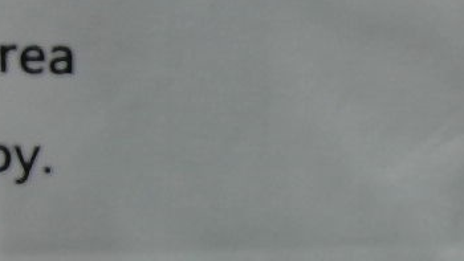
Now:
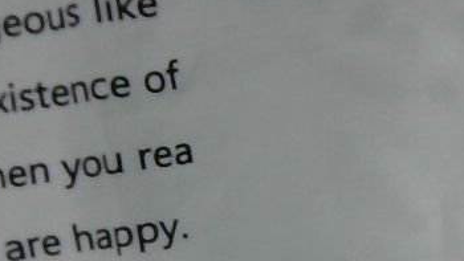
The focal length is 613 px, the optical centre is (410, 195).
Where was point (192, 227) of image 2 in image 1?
[59, 160]
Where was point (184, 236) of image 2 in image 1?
[46, 170]
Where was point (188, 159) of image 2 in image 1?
[67, 68]
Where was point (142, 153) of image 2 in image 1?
[4, 50]
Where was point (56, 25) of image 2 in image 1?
out of view
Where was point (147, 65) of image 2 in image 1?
out of view
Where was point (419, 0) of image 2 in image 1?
out of view
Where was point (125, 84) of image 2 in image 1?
out of view
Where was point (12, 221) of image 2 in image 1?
out of view
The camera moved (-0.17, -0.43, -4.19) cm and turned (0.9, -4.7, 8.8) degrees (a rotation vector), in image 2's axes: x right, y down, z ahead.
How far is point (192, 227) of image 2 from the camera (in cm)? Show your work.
In image 1: (59, 160)
Lens distortion: small
Corrected for the turn = (59, 160) rotated by (-0.9, 4.7, -8.8) degrees = (122, 219)
Shift in x = 122 - 192 = -70 px
Pixels from centre = 122 - 410 = -288 px
Depth = (focal length × move right - pixels from centre × move ahead) / shift = (613 × (-0.17) - (-288) × (-4.19)) / (-70) = (-104.21 - 1206.72) / (-70) = -1310.93 / (-70) = 18.7 cm
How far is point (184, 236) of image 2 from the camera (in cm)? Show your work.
In image 1: (46, 170)
Lens distortion: small
Corrected for the turn = (46, 170) rotated by (-0.9, 4.7, -8.8) degrees = (112, 230)
Shift in x = 112 - 184 = -72 px
Pixels from centre = 112 - 410 = -298 px
Depth = (focal length × move right - pixels from centre × move ahead) / shift = (613 × (-0.17) - (-298) × (-4.19)) / (-72) = (-104.21 - 1248.62) / (-72) = -1352.83 / (-72) = 18.8 cm
